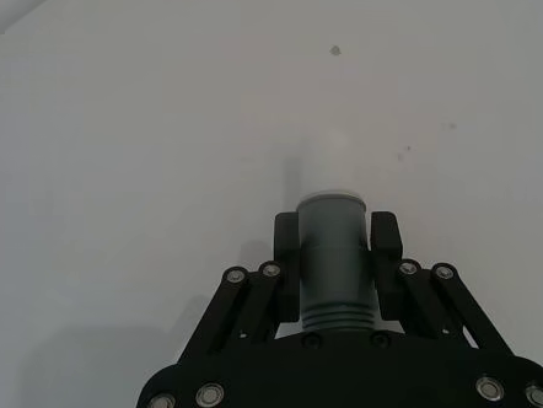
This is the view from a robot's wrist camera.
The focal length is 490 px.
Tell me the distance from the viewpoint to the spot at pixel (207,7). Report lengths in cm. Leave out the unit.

25

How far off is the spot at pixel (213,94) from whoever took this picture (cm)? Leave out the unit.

22

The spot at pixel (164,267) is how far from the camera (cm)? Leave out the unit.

19

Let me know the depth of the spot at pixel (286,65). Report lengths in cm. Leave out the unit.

22

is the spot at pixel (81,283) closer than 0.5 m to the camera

Yes.

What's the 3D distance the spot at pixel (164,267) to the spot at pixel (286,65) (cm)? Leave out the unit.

10

